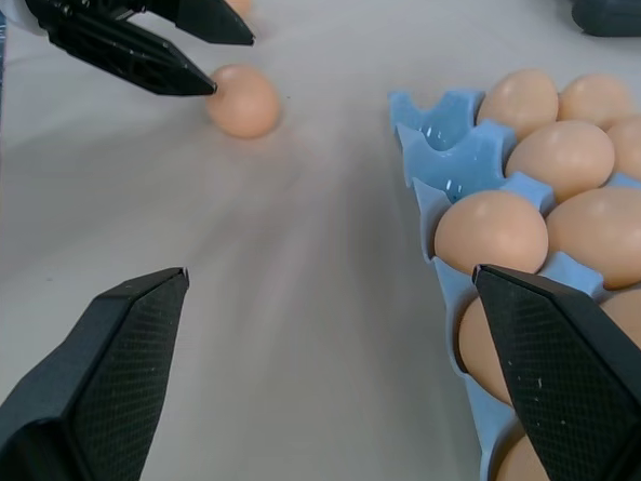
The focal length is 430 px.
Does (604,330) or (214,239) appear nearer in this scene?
(604,330)

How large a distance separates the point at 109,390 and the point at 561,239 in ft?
0.54

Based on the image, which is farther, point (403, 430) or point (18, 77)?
point (18, 77)

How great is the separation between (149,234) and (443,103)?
17.8 centimetres

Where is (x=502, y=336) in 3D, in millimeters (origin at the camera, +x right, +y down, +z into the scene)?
(39, 21, 92)

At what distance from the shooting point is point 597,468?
62mm

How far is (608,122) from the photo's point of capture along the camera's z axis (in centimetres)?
22.4

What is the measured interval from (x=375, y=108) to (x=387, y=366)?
7.37 inches

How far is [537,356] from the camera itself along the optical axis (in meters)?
0.08

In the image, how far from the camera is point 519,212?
0.16m

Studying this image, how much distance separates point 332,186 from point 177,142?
10.2 centimetres

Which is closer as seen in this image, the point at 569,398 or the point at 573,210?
the point at 569,398

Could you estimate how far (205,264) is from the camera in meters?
0.20

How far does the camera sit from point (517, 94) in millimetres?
228

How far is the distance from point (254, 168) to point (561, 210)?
0.16 meters

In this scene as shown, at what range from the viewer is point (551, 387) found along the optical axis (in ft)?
0.24

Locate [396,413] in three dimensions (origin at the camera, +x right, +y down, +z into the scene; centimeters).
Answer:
(2.8, 6.4, 15.8)

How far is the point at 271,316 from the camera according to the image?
18.4 cm

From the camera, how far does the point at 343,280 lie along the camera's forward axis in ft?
0.65

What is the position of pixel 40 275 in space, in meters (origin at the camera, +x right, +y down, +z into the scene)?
(-0.130, 0.016, 0.194)

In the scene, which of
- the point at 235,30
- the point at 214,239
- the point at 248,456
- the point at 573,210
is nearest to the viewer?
the point at 248,456

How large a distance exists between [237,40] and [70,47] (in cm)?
10.9

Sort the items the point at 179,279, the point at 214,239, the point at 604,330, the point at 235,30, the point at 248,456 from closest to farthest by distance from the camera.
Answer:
the point at 604,330, the point at 179,279, the point at 248,456, the point at 214,239, the point at 235,30
